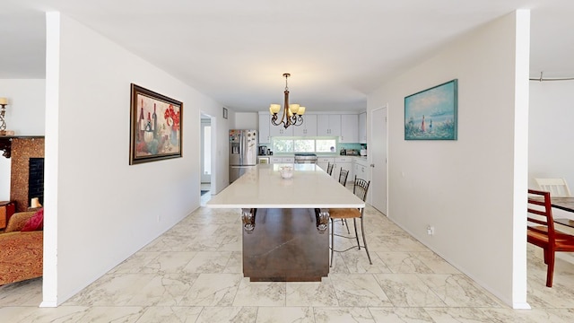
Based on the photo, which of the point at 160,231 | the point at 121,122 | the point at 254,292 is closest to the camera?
the point at 254,292

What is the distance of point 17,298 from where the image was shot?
7.16 ft

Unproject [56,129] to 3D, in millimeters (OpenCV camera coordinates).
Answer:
(-1752, -242, 2055)

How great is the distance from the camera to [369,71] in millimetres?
3670

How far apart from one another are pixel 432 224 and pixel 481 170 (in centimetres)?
100

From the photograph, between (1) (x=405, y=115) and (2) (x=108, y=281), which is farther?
(1) (x=405, y=115)

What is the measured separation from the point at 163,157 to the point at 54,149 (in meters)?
1.64

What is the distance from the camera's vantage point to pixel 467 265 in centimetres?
252

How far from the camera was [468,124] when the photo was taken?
2516mm

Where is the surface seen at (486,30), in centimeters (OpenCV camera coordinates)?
(167, -109, 227)

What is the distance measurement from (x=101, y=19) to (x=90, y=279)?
2.21 meters

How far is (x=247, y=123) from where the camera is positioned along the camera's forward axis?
319 inches

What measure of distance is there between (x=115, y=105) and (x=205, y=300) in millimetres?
2083

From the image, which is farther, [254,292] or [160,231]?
[160,231]

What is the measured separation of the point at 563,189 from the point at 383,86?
2.67 m

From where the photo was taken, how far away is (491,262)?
7.39 feet

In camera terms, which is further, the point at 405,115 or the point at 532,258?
the point at 405,115

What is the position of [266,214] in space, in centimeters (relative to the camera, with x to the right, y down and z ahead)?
(-18, 47, 239)

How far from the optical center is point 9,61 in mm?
3197

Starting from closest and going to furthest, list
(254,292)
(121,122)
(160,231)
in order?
(254,292), (121,122), (160,231)

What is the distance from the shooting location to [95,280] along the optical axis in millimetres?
2447

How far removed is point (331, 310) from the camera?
1.99 metres

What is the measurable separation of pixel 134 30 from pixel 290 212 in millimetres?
2105
